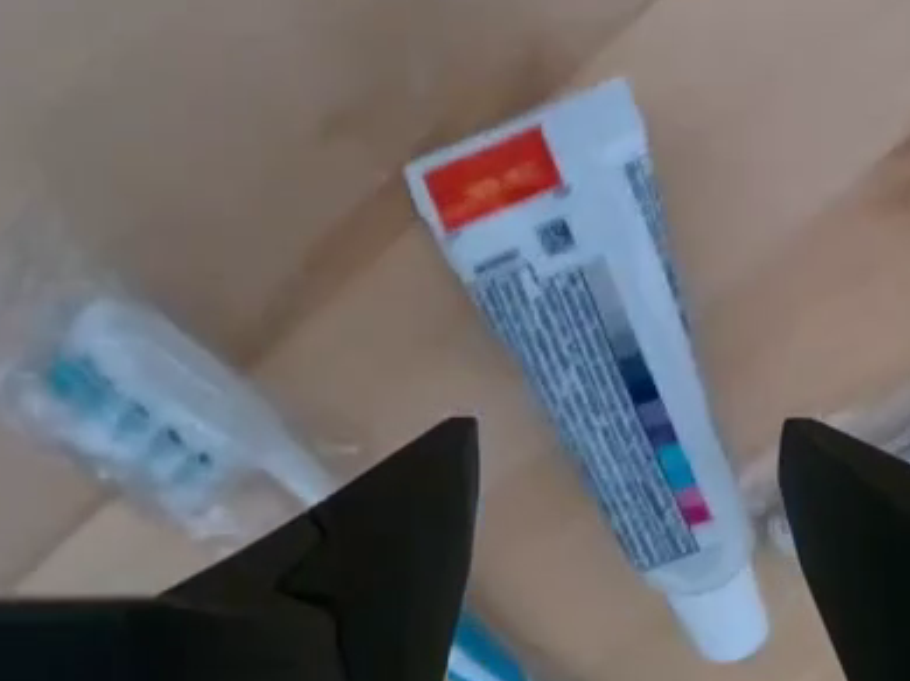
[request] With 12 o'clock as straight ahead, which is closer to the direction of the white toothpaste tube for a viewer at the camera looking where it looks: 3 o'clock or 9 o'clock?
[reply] 3 o'clock.
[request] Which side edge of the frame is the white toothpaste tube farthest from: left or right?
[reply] Left.
